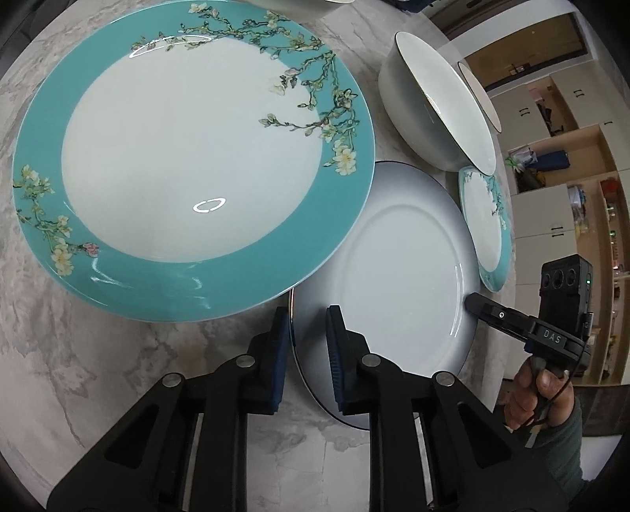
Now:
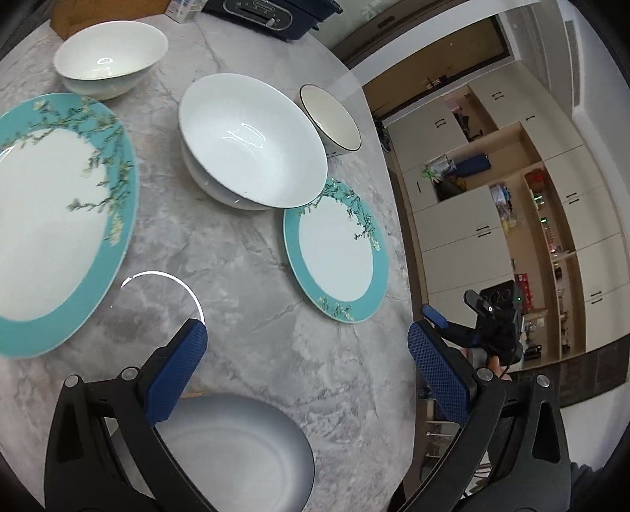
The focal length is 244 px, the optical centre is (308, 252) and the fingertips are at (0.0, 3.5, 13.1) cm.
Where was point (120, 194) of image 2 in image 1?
[341, 121]
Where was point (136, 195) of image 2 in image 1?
[369, 124]
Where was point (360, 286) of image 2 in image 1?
[493, 259]
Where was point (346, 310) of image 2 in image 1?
[488, 279]
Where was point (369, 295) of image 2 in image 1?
[499, 270]
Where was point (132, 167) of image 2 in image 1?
[355, 96]
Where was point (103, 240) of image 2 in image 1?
[322, 166]
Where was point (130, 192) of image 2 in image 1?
[358, 120]
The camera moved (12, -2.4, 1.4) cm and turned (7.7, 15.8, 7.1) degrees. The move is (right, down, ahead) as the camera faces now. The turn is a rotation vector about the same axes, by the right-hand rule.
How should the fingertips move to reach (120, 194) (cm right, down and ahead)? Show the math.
In image 1: (341, 121)
Lens distortion: too large to triangulate
Depth ~ 14.9 cm
Right of the camera ~ -15.1 cm
Down from the camera ~ -4.6 cm
Offset = (right, down, depth) - fingertips = (-15.1, -4.6, 14.9) - (0.0, 3.5, 13.1) = (-15.1, -8.1, 1.8) cm
Between the fingers? no
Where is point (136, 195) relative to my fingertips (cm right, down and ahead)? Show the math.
In image 1: (369, 124)
Lens distortion: too large to triangulate
Depth ~ 14.9 cm
Right of the camera ~ -13.2 cm
Down from the camera ~ -4.4 cm
Offset = (right, down, depth) - fingertips = (-13.2, -4.4, 14.9) - (0.0, 3.5, 13.1) = (-13.2, -7.9, 1.8) cm
Between the fingers? no
